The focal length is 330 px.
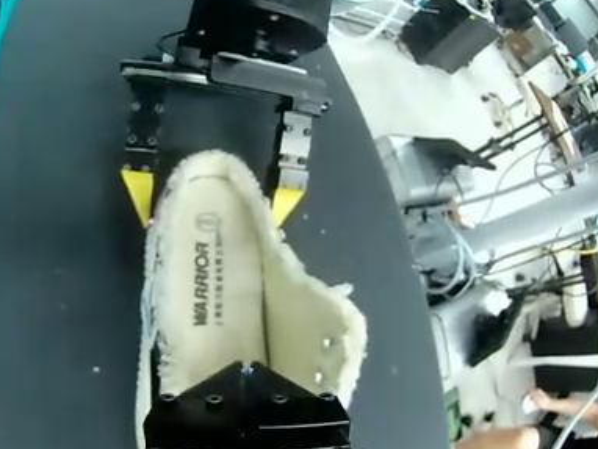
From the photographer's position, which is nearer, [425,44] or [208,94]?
[208,94]

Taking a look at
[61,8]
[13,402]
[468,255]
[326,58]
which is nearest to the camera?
[13,402]

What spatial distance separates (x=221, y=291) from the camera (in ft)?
0.615

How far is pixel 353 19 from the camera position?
63.44 inches

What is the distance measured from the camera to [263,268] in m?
0.198

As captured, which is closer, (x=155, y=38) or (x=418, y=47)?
(x=155, y=38)

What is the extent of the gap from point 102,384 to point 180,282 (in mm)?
88

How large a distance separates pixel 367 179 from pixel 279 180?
0.136m

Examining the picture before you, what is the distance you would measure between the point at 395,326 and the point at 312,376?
15.7 centimetres

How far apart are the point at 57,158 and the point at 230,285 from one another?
161 mm

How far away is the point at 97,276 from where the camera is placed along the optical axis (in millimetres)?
185

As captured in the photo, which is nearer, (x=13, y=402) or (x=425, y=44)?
(x=13, y=402)

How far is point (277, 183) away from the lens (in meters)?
0.217

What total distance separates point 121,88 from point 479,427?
1.844 metres

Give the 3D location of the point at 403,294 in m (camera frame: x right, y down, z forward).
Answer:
(0.101, 0.065, 0.301)

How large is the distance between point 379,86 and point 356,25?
0.415 meters

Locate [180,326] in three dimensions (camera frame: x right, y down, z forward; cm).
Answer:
(-6.5, 5.7, 17.0)

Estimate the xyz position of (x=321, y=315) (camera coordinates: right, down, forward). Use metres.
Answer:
(0.011, 0.042, 0.151)

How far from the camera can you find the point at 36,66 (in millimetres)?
200

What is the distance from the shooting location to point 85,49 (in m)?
0.227

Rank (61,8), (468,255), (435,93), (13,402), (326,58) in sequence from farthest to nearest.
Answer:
(435,93) → (468,255) → (326,58) → (61,8) → (13,402)

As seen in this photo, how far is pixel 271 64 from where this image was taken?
0.612ft

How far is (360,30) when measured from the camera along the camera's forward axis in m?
1.699
